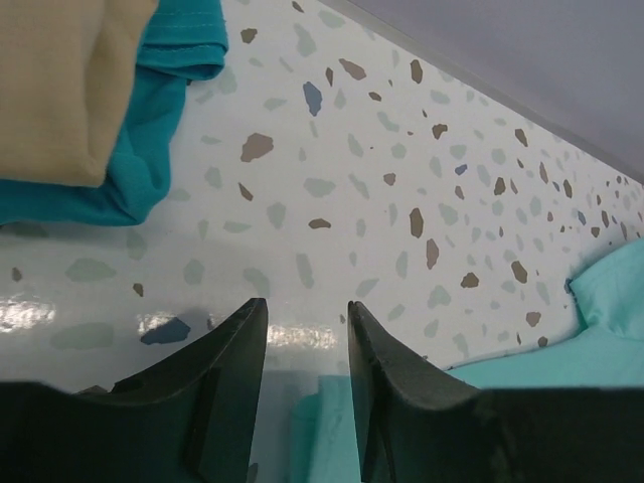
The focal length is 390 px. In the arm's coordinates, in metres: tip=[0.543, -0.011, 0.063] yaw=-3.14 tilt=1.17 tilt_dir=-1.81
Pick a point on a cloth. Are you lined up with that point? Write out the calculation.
Cloth: pixel (67, 52)
Going straight down, the gripper lands at: (258, 318)
Offset right in the picture ≈ -0.085 m
Offset up in the picture ≈ 0.059 m
Picture right, in the arm's axes = (cos(yaw), sin(yaw)) = (cos(-3.14), sin(-3.14)) = (-1.000, -0.002)
Picture up, in the arm's axes = (-sin(yaw), cos(yaw)) = (0.002, -1.000)
Move = offset right × picture right + offset up × picture up = -0.085 × (-1.000, -0.002) + 0.059 × (0.002, -1.000) = (0.085, -0.059) m
Goal = tip + move = (0.543, -0.011) + (0.085, -0.059) = (0.628, -0.070) m
Length of the move = √(0.085² + (-0.059)²) = 0.103 m
Lined up (within 0.02 m)? 0.103 ≥ 0.02, so no
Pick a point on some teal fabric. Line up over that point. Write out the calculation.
Teal fabric: pixel (184, 47)
Going straight down, the gripper lands at: (258, 318)
Offset right in the picture ≈ -0.052 m
Offset up in the picture ≈ 0.116 m
Picture right, in the arm's axes = (cos(yaw), sin(yaw)) = (cos(-3.14), sin(-3.14)) = (-1.000, -0.002)
Picture up, in the arm's axes = (-sin(yaw), cos(yaw)) = (0.002, -1.000)
Move = offset right × picture right + offset up × picture up = -0.052 × (-1.000, -0.002) + 0.116 × (0.002, -1.000) = (0.052, -0.116) m
Goal = tip + move = (0.543, -0.011) + (0.052, -0.116) = (0.595, -0.127) m
Length of the move = √(0.052² + (-0.116)²) = 0.127 m
Already lined up (within 0.02 m)? 0.127 ≥ 0.02, so no
